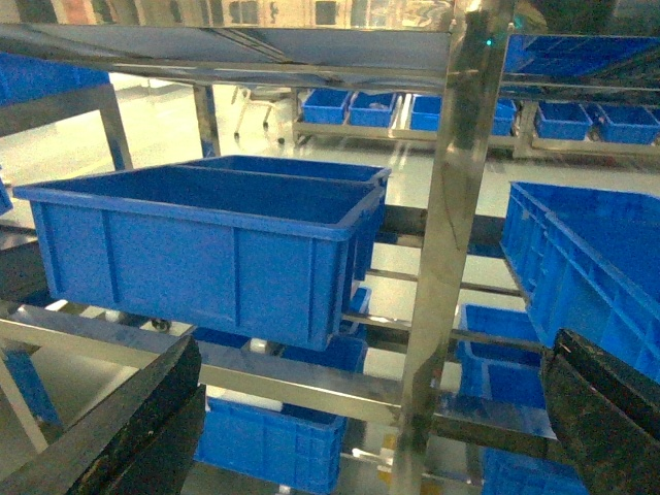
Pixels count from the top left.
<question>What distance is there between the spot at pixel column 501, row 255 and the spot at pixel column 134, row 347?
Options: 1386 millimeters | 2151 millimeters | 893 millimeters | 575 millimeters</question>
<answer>893 millimeters</answer>
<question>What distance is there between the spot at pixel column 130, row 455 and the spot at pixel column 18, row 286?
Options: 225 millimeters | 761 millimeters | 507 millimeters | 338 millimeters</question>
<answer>761 millimeters</answer>
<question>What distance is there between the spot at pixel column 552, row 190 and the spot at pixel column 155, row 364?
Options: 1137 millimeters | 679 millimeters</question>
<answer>1137 millimeters</answer>
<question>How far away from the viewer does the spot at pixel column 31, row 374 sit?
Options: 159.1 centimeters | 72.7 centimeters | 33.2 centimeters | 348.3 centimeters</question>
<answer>72.7 centimeters</answer>
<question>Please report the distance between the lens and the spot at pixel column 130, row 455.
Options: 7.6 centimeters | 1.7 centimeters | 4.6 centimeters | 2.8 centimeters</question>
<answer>7.6 centimeters</answer>
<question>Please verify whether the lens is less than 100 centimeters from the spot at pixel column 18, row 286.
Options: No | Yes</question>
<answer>Yes</answer>
